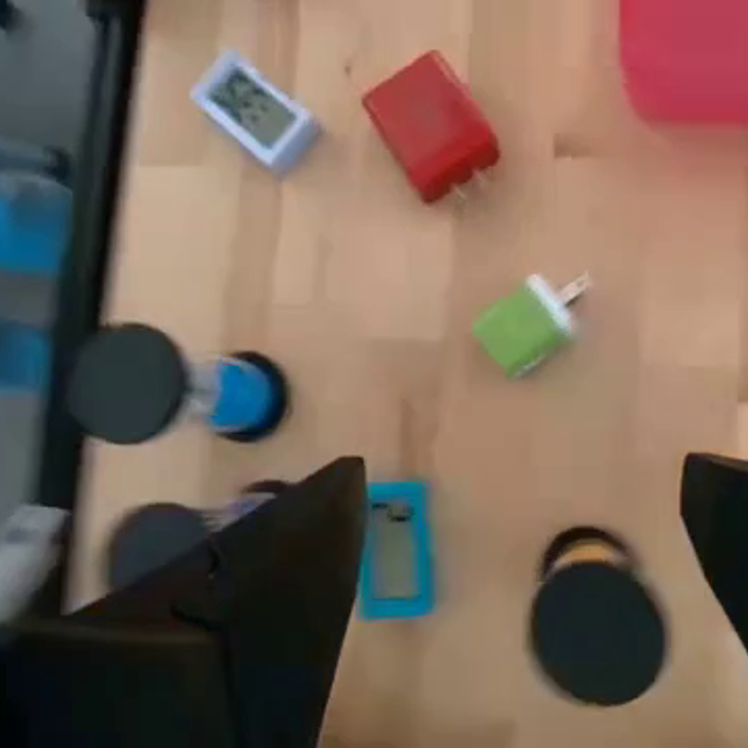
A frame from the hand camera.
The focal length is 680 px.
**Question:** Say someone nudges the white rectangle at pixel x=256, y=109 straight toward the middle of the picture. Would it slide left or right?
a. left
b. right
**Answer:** b. right

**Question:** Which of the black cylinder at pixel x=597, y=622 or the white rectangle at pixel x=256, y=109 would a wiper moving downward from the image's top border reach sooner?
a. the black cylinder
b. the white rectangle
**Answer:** b. the white rectangle

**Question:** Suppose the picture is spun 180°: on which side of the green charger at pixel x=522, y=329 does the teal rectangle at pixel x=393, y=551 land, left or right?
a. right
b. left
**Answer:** a. right

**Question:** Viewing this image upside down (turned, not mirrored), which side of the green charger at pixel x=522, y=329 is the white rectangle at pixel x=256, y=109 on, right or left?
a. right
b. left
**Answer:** a. right

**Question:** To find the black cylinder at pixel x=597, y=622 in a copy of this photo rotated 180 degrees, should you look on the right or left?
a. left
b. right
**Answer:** a. left

